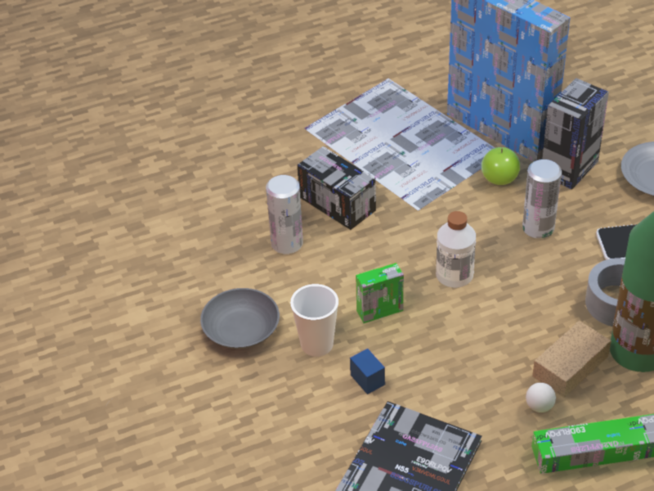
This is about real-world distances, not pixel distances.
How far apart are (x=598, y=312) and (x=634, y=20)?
800 millimetres

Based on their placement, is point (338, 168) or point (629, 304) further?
point (338, 168)

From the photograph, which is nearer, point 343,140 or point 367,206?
point 367,206

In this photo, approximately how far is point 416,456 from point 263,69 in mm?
947

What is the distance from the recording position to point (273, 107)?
2427mm

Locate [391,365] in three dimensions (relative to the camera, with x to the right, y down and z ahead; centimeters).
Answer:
(9.8, 18.1, 198.4)

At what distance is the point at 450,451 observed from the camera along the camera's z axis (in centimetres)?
185.4

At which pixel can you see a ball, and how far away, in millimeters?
[540, 397], 1883 millimeters

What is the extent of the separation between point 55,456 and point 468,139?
92.9cm

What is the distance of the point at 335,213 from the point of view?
86.43 inches

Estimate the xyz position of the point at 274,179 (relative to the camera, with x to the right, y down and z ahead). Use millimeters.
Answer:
(-84, -105, 2088)

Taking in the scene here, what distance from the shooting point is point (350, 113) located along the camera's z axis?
94.77 inches

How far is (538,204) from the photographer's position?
6.903 feet

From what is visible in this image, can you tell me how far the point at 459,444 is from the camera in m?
1.862

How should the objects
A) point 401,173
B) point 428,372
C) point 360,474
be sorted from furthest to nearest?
point 401,173
point 428,372
point 360,474

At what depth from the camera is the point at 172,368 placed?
6.543 feet

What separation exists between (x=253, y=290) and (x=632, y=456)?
0.630 metres

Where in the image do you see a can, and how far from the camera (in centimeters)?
(284,213), 208.8 centimeters

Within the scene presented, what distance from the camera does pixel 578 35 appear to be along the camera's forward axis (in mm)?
2550
